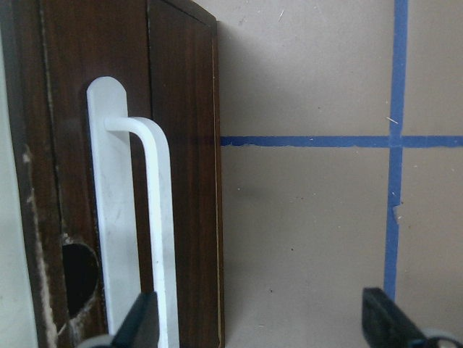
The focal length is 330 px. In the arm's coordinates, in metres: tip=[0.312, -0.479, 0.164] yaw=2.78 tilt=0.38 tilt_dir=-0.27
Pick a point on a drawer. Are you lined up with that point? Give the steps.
Drawer: pixel (181, 145)
Going straight down, the gripper lands at: (312, 215)
Error right in the image ≈ -0.090 m
Error up in the image ≈ 0.068 m
Image right, in the arm's axes = (cos(yaw), sin(yaw)) = (cos(2.78), sin(2.78)) = (-0.935, 0.354)
Image up, in the arm's axes = (-sin(yaw), cos(yaw)) = (-0.354, -0.935)
Move = error right × image right + error up × image up = -0.090 × (-0.935, 0.354) + 0.068 × (-0.354, -0.935) = (0.060, -0.095) m
Goal = tip + move = (0.312, -0.479) + (0.060, -0.095) = (0.372, -0.574) m
Length of the move = √(0.060² + (-0.095)²) = 0.112 m
Lined up (within 0.02 m)? 0.112 ≥ 0.02, so no
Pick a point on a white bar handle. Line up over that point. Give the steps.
White bar handle: pixel (156, 217)
Going straight down, the gripper lands at: (312, 215)
Error right in the image ≈ -0.057 m
Error up in the image ≈ 0.034 m
Image right, in the arm's axes = (cos(yaw), sin(yaw)) = (cos(2.78), sin(2.78)) = (-0.935, 0.354)
Image up, in the arm's axes = (-sin(yaw), cos(yaw)) = (-0.354, -0.935)
Move = error right × image right + error up × image up = -0.057 × (-0.935, 0.354) + 0.034 × (-0.354, -0.935) = (0.041, -0.052) m
Goal = tip + move = (0.312, -0.479) + (0.041, -0.052) = (0.353, -0.531) m
Length of the move = √(0.041² + (-0.052)²) = 0.066 m
Already lined up (within 0.02 m)? 0.066 ≥ 0.02, so no
